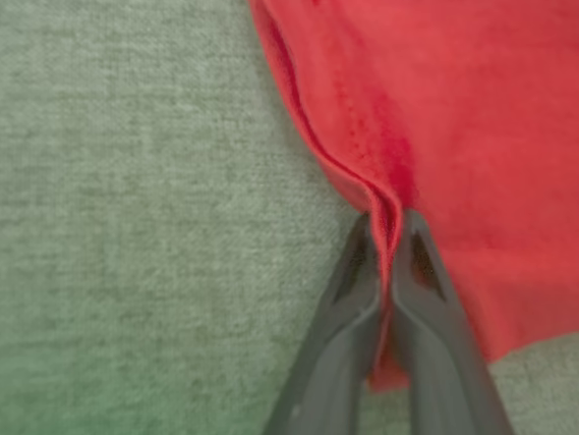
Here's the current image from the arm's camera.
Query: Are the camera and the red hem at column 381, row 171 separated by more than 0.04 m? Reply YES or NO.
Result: YES.
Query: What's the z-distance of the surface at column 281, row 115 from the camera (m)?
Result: 0.103 m.
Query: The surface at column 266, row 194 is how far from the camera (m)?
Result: 0.098 m.
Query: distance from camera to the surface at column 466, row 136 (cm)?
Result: 10.4 cm.
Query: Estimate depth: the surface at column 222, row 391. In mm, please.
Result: 90 mm.
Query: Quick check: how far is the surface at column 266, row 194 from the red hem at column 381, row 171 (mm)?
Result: 23 mm.
